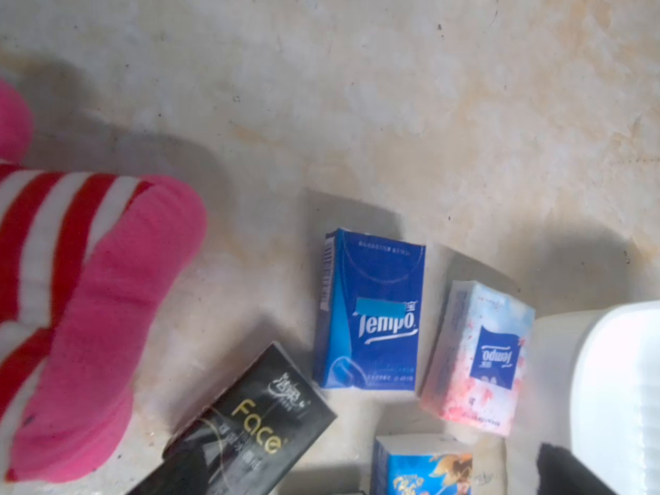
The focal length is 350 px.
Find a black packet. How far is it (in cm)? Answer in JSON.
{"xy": [265, 419], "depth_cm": 16.0}
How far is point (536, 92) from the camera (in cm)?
26.9
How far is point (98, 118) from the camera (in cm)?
16.3
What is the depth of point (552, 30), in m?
0.280
